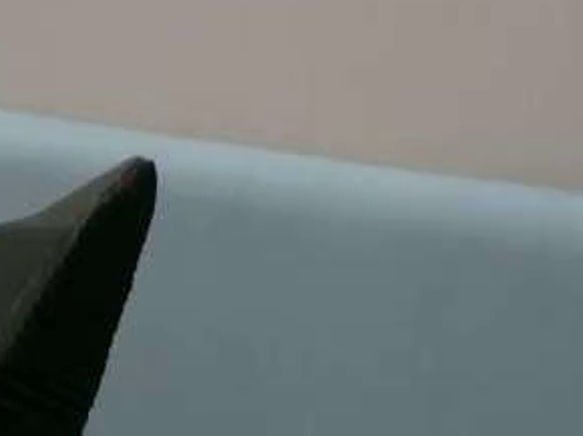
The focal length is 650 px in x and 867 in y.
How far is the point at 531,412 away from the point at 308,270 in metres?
0.262

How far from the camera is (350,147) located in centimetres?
82.9

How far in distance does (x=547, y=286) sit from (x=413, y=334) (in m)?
0.145

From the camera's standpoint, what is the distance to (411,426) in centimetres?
70.4

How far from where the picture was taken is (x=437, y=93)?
2.576 ft

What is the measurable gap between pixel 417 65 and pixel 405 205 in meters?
0.164

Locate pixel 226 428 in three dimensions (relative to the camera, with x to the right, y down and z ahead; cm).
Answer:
(-7.4, 18.4, 77.9)

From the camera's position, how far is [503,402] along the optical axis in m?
0.667

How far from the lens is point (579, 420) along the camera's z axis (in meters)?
0.642

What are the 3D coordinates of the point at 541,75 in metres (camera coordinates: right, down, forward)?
(0.296, -0.126, 0.743)

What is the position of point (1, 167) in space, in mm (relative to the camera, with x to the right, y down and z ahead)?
(-361, -48, 854)

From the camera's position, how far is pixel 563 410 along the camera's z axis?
0.647 m

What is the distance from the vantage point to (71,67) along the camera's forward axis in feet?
3.064

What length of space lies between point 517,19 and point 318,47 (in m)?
0.245

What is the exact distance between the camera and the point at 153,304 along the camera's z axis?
2.605 ft

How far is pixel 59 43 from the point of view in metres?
0.935

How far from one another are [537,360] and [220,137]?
457 millimetres

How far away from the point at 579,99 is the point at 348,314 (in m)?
0.330
